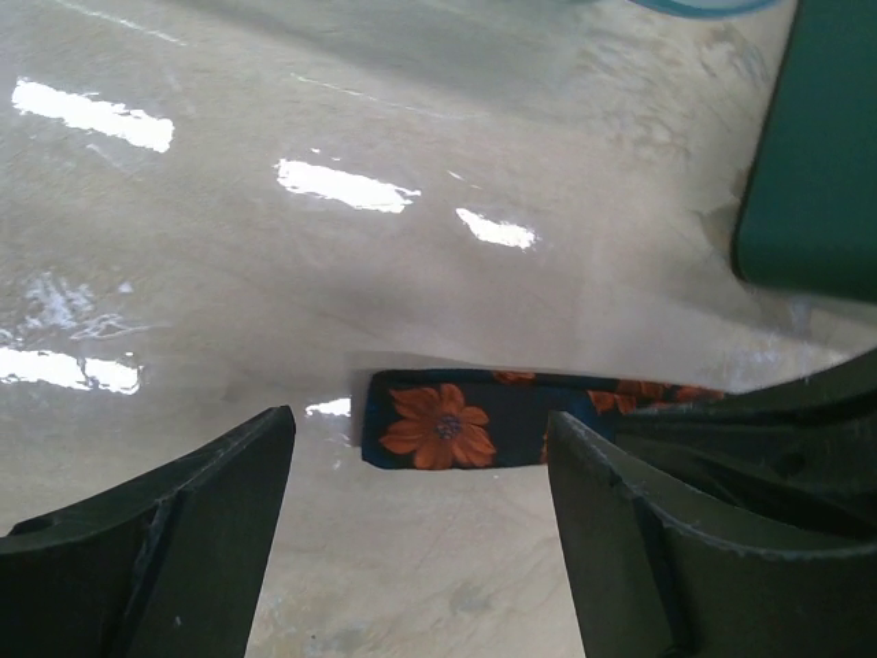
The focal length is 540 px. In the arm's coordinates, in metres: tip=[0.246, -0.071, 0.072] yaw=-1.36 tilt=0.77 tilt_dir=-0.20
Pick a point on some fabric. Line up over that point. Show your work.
Fabric: pixel (430, 418)
Where the gripper would land: (374, 382)
Gap right in the picture ≈ 0.019 m
Gap up in the picture ≈ -0.014 m
Picture right, in the arm's axes = (cos(yaw), sin(yaw)) = (cos(-1.36), sin(-1.36)) = (0.209, -0.978)
Picture up, in the arm's axes = (-sin(yaw), cos(yaw)) = (0.978, 0.209)
Move = gap right × picture right + gap up × picture up = 0.019 × (0.209, -0.978) + (-0.014) × (0.978, 0.209) = (-0.010, -0.022) m
New position = tip + move = (0.246, -0.071) + (-0.010, -0.022) = (0.236, -0.093) m
Length of the move = √((-0.010)² + (-0.022)²) = 0.024 m
Lined up before moving (within 0.02 m)? 0.024 ≥ 0.02, so no
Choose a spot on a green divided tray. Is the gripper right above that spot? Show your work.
Green divided tray: pixel (805, 236)
Where the gripper would land: (374, 382)
Gap right in the picture ≈ 0.187 m
Gap up in the picture ≈ 0.055 m
Picture right, in the arm's axes = (cos(yaw), sin(yaw)) = (cos(-1.36), sin(-1.36)) = (0.209, -0.978)
Picture up, in the arm's axes = (-sin(yaw), cos(yaw)) = (0.978, 0.209)
Move = gap right × picture right + gap up × picture up = 0.187 × (0.209, -0.978) + 0.055 × (0.978, 0.209) = (0.093, -0.171) m
New position = tip + move = (0.246, -0.071) + (0.093, -0.171) = (0.339, -0.242) m
Length of the move = √(0.093² + (-0.171)²) = 0.195 m
Lined up (within 0.02 m)? 0.195 ≥ 0.02, so no
